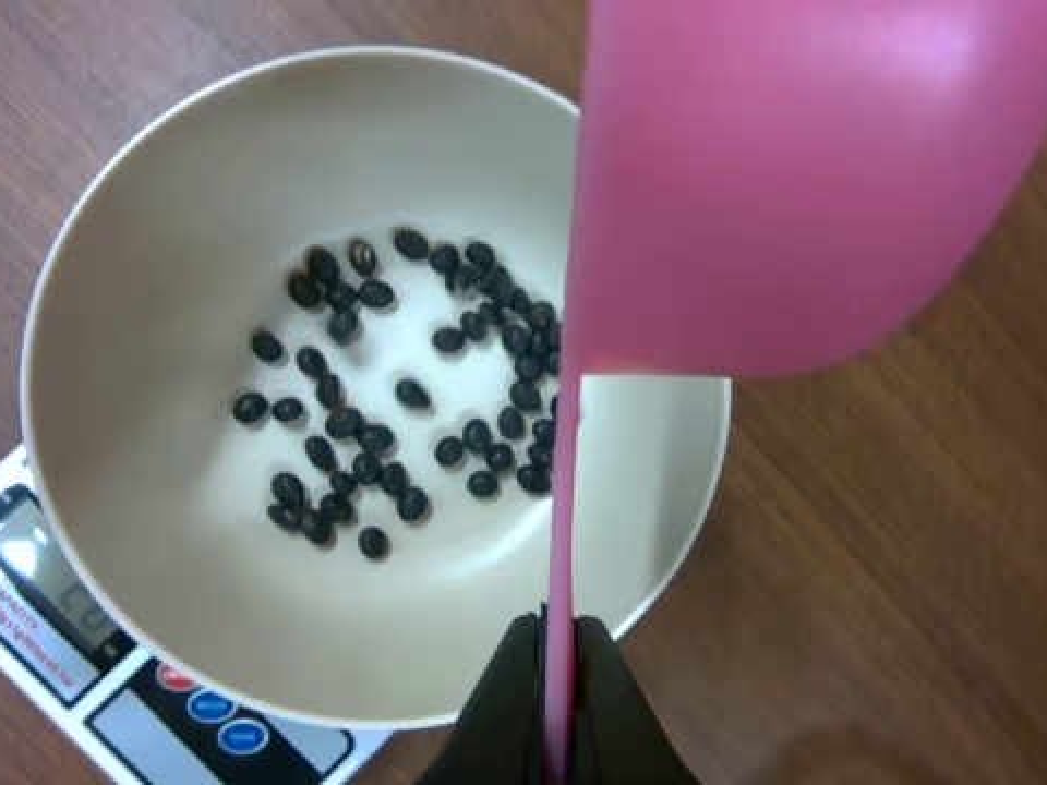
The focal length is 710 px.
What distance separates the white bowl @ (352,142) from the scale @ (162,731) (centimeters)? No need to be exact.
I'd say 19 centimeters.
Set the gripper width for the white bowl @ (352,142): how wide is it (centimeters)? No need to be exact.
roughly 13 centimeters
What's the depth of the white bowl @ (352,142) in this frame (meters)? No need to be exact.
Approximately 0.20 meters.
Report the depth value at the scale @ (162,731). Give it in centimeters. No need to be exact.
Maybe 22 centimeters.
